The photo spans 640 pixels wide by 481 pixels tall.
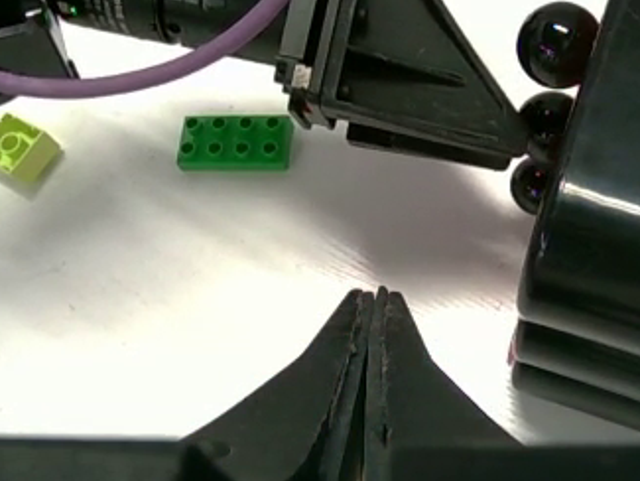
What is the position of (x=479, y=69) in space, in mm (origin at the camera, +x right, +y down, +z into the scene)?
(62, -66, 293)

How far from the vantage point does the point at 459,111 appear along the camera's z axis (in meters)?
0.295

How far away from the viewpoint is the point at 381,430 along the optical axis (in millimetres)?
82

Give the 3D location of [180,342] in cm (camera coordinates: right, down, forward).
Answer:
(-7.2, 5.3, 41.9)

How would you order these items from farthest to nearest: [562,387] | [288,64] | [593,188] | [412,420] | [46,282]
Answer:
[46,282]
[562,387]
[288,64]
[593,188]
[412,420]

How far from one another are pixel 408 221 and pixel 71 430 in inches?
8.07

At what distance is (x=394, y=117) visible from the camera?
0.967ft

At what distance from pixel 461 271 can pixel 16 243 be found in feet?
0.838

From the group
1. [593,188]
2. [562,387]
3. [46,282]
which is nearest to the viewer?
[593,188]

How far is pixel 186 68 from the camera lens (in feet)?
0.966

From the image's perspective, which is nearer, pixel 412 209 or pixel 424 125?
pixel 424 125

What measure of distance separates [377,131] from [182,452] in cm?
31.7

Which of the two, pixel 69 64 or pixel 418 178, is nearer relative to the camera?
pixel 69 64

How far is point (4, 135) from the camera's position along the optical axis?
47.4cm

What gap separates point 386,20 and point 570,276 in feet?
0.424

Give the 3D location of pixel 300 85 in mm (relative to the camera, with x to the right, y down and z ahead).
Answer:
(-7, -58, 290)

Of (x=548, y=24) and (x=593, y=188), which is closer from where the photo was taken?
(x=593, y=188)

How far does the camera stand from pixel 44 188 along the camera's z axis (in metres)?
0.474

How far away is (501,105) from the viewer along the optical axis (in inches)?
11.60

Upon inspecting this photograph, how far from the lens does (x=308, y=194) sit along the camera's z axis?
435 millimetres

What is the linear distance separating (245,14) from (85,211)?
20.0cm

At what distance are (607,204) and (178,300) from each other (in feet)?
0.899

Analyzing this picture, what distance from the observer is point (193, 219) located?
1.459ft
